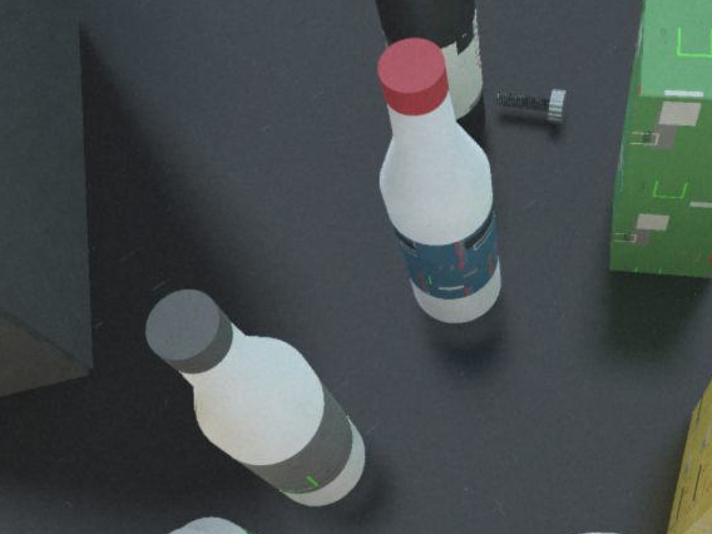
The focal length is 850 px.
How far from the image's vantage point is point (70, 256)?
618 millimetres

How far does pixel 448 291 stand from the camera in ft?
1.71

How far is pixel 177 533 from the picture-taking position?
43.6 cm

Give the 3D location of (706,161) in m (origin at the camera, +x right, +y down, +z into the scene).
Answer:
(0.181, -0.055, 0.429)

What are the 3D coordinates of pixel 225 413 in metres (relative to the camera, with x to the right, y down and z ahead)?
(-0.059, 0.066, 0.389)

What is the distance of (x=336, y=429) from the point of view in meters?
0.47

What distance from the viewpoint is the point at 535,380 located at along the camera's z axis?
1.772ft

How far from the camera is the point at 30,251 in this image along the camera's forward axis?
0.56 metres

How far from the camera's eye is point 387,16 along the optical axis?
51.3 cm

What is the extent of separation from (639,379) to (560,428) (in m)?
0.06

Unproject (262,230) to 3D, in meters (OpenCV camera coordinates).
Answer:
(-0.067, -0.027, 0.629)

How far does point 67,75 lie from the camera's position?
2.288ft

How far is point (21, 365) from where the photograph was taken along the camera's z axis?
573mm
